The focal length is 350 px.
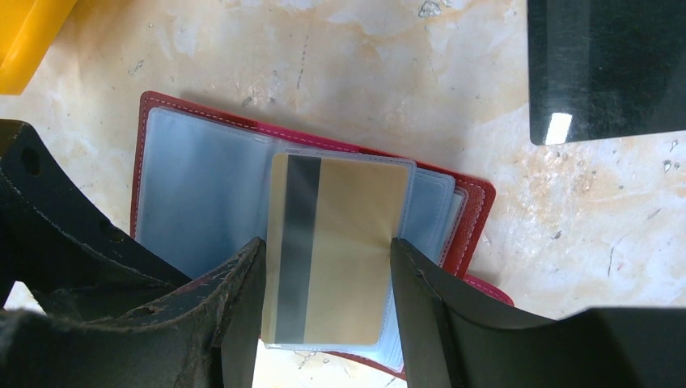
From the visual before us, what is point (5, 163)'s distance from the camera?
0.286ft

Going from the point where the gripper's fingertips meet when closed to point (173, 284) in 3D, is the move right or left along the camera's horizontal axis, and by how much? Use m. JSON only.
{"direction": "left", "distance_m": 0.060}

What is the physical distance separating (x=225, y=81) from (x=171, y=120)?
0.102 feet

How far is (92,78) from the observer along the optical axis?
180mm

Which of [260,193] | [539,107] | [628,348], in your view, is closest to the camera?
[628,348]

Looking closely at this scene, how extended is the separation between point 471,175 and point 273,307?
4.00 inches

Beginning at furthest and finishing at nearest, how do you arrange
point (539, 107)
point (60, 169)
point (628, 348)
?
point (539, 107), point (60, 169), point (628, 348)

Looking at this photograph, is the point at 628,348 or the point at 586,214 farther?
the point at 586,214

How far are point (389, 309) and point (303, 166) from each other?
7.6 cm

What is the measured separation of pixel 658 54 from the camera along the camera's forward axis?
0.115 metres

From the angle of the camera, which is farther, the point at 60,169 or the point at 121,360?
the point at 60,169

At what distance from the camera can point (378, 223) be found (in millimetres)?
146

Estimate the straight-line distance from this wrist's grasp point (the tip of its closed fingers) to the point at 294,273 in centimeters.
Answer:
2.1

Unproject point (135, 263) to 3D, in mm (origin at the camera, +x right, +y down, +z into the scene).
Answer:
(-72, 24, 121)

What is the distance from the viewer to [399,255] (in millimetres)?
134

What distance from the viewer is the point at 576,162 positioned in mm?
130

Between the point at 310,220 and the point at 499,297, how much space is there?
0.087 metres

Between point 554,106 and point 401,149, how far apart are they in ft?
0.190

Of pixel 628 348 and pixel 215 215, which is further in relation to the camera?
pixel 215 215

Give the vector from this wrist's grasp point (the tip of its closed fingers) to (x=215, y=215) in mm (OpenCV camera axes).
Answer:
(-52, -12, 5)

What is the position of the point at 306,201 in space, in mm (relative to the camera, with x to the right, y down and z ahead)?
(-15, 2, 141)

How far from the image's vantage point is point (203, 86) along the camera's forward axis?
164 millimetres

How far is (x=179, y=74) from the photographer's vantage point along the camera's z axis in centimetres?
16.6

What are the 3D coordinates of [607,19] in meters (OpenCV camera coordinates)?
(0.089, -0.059, 0.116)

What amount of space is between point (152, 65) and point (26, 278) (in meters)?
0.107

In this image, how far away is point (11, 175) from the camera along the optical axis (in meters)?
0.088

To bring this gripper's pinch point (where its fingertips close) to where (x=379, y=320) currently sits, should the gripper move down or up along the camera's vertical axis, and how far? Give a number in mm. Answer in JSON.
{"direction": "down", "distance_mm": 36}
